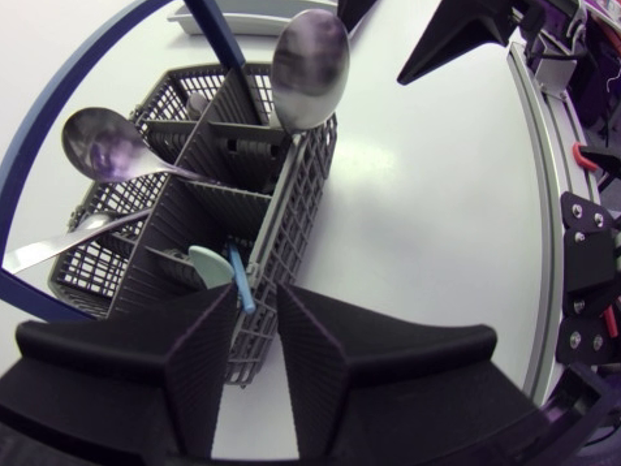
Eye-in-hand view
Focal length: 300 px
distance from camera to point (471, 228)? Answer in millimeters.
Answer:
258mm
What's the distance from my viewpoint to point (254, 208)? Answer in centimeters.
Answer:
19.1cm
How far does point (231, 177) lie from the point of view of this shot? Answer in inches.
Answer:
9.5in
